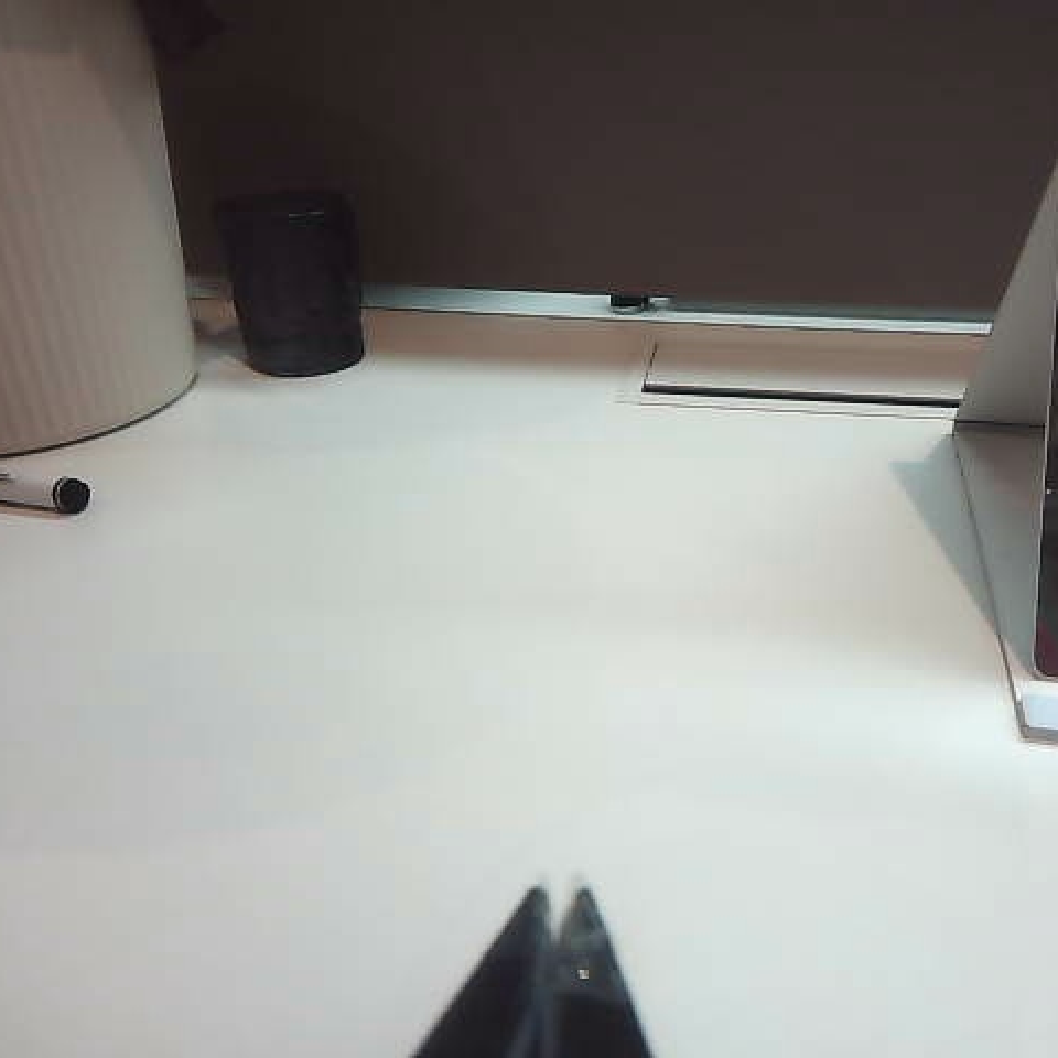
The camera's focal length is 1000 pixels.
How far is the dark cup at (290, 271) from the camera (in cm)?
60.0
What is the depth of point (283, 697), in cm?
36.2
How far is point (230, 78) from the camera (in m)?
0.67
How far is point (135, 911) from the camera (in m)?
0.28
